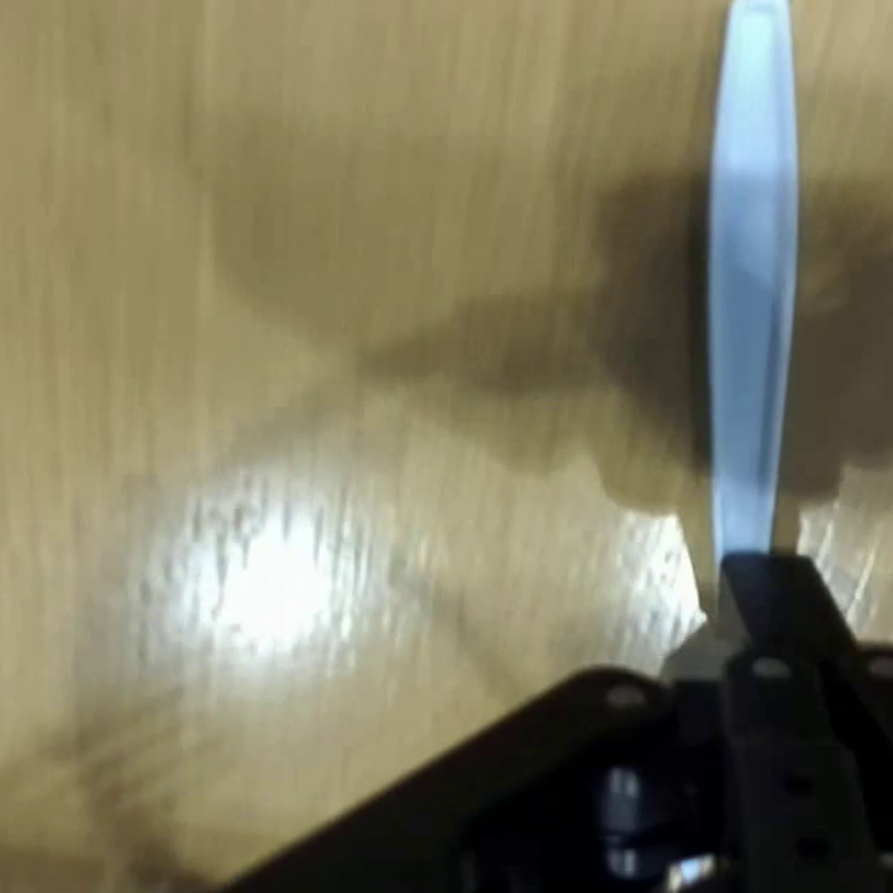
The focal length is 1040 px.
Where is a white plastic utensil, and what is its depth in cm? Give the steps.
Position in the image: (753, 283)
Opposite edges: (707, 284), (796, 284)
Size in pixels = 796 - 707 = 89 px
True size ≈ 1.3 cm
Distance from the camera = focal length · true size / size in pixels = 1040 · 1.3 / 89 = 15.2 cm
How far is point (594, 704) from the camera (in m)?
0.118
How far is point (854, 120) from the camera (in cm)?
14.1
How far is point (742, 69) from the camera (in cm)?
13.6
